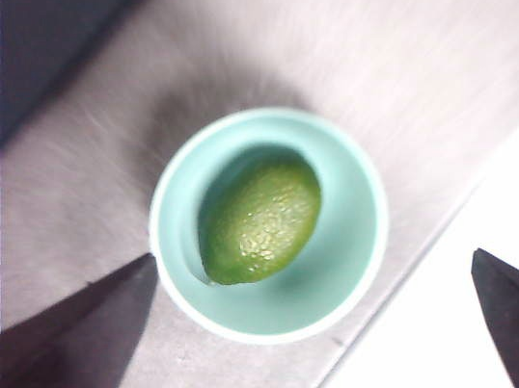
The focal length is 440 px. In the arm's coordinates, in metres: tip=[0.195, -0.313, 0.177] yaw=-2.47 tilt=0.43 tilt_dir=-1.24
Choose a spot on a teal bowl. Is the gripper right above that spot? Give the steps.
Teal bowl: at (287, 306)
Where the gripper would land: (286, 222)
Error right in the image ≈ 0.003 m
Error up in the image ≈ -0.049 m
Image right, in the arm's axes = (cos(yaw), sin(yaw)) = (cos(-2.47), sin(-2.47)) = (-0.783, -0.622)
Image up, in the arm's axes = (-sin(yaw), cos(yaw)) = (0.622, -0.783)
Move = error right · image right + error up · image up = 0.003 · (-0.783, -0.622) + (-0.049) · (0.622, -0.783) = (-0.033, 0.037) m
New position = tip + move = (0.195, -0.313) + (-0.033, 0.037) = (0.162, -0.276) m
Distance to move = √((-0.033)² + 0.037²) = 0.050 m
Lined up (within 0.02 m)? 0.050 ≥ 0.02, so no
